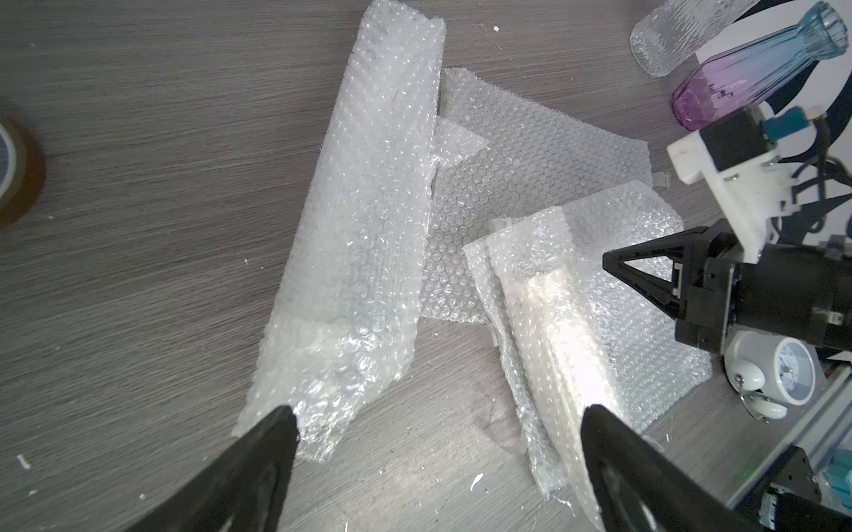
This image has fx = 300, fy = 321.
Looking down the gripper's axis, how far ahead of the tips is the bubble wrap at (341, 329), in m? 0.068
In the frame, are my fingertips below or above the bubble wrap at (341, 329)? Below.
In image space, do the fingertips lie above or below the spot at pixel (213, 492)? Above.
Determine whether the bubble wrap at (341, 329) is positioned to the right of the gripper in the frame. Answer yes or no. No.
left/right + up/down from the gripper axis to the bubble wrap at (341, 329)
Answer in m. left 0.051 and down 0.020
